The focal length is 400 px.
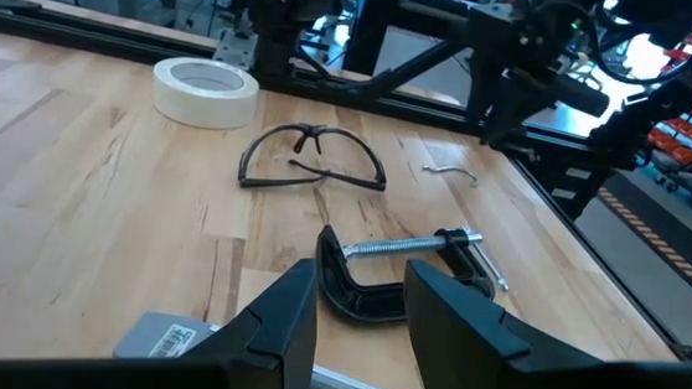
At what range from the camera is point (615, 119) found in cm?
69.6

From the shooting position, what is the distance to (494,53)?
0.391m

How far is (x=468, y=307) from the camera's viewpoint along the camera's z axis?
0.076 metres

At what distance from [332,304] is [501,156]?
0.445 metres

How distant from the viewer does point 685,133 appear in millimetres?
3476

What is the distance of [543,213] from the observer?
491 millimetres

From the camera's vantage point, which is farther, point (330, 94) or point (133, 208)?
point (330, 94)

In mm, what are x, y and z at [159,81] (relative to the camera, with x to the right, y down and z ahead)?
(-197, -119, 419)

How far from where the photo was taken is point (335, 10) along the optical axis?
21.39 inches

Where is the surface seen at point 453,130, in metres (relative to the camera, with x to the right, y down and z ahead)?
(0.169, -0.100, 0.645)

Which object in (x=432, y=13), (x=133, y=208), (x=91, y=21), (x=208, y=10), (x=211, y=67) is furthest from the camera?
(x=208, y=10)

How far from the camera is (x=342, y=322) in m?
0.268

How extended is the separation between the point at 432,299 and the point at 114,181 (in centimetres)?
31.6

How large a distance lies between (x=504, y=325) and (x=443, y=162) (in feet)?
1.571

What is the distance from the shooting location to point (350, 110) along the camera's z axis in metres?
0.594

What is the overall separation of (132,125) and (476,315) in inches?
16.25

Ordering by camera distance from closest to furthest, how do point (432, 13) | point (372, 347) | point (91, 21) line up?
1. point (372, 347)
2. point (91, 21)
3. point (432, 13)

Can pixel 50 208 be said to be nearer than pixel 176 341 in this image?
No

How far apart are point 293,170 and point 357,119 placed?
0.195 meters

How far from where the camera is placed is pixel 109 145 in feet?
1.185

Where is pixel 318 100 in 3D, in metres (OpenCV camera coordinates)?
(-0.041, -0.136, 0.592)

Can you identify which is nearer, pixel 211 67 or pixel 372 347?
pixel 372 347

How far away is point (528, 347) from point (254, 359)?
0.042 metres
